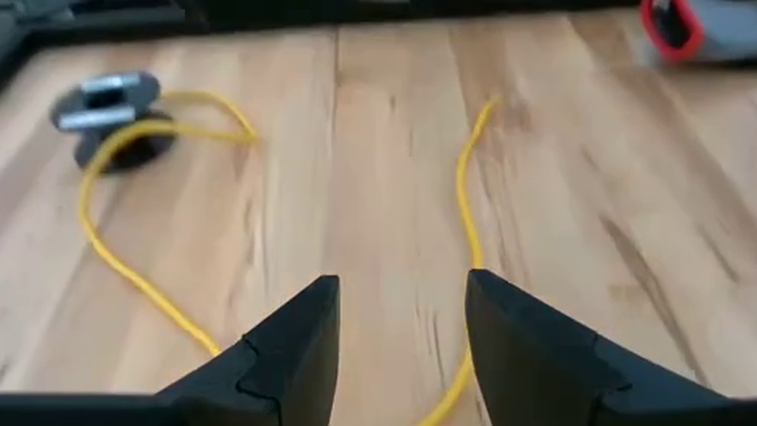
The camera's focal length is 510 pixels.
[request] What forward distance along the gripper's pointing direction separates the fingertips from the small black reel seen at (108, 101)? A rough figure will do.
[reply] 23 centimeters or so.
